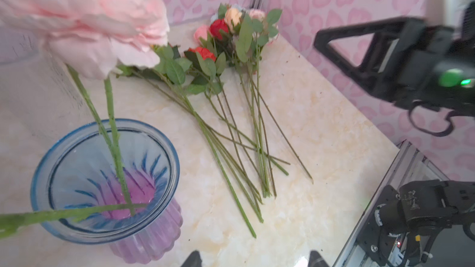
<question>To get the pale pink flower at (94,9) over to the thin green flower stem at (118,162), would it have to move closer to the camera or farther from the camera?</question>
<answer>farther</answer>
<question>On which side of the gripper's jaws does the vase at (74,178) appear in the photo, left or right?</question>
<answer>left</answer>
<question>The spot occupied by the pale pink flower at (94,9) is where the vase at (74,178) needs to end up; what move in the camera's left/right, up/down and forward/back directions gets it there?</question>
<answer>right: 82 mm / up: 81 mm / back: 83 mm</answer>
